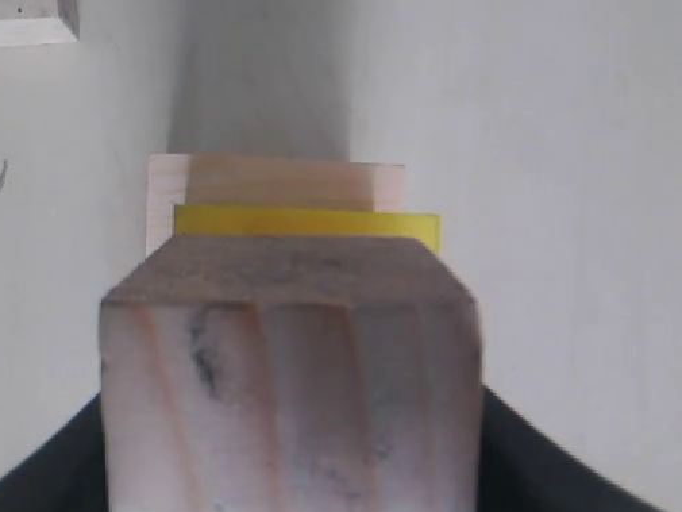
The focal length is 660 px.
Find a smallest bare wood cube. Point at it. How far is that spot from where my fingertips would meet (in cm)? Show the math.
Where the fingertips would meet: at (292, 421), depth ≈ 12.0 cm
Smallest bare wood cube: at (292, 377), depth ≈ 7.7 cm
Forward = object depth - fingertip depth = 7.7 - 12.0 = -4.3 cm
Right of the fingertips ≈ -0.1 cm
Down from the fingertips ≈ -1.7 cm
Straight-line distance = sqrt(forward^2 + right^2 + down^2) = sqrt((-4.3)^2 + (-0.1)^2 + (-1.7)^2) = 4.6 cm
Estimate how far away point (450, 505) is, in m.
0.079
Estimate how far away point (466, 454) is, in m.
0.080
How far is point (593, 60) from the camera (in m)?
0.315
